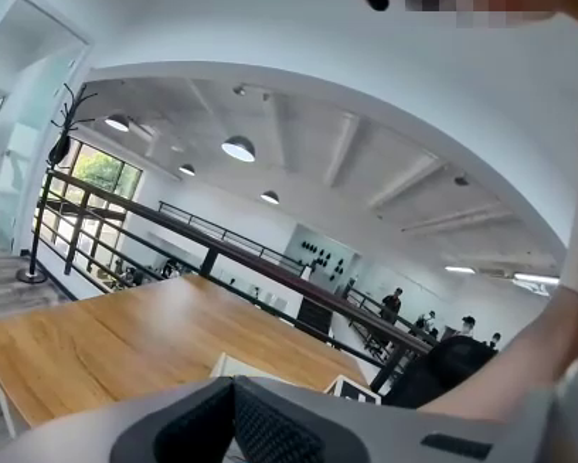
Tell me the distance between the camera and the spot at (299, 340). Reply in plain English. Approximately 0.94 m.
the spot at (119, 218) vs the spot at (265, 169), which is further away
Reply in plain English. It would be the spot at (265, 169).
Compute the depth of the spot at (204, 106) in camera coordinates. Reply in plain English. Roughly 4.49 m.
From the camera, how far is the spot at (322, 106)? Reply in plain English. I'd say 3.82 m.
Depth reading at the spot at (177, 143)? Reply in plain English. It's 4.95 m away.
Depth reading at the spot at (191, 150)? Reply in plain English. Looks like 6.23 m.
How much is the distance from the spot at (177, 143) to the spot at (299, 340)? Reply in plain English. They're about 5.67 m apart.
